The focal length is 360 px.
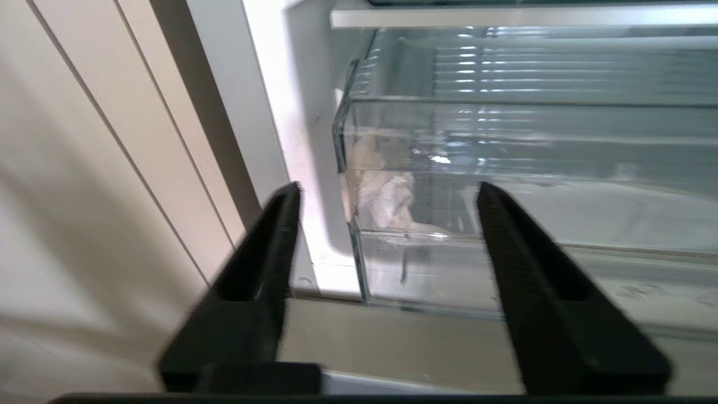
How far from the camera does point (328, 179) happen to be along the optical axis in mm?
246

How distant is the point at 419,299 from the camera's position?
30.1 centimetres

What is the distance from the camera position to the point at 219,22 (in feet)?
0.59

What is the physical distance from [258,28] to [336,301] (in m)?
0.22

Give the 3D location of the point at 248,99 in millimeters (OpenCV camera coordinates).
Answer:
(-66, -61, 209)

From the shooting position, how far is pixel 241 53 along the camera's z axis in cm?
19.0

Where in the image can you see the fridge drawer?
[505, 184]

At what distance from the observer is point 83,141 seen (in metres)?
0.26

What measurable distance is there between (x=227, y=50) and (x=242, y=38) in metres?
0.01

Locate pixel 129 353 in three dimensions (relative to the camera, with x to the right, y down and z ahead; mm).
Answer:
(-325, 210, 501)

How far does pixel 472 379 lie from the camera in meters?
0.26

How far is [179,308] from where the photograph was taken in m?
0.41

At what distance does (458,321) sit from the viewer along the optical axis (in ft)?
0.94
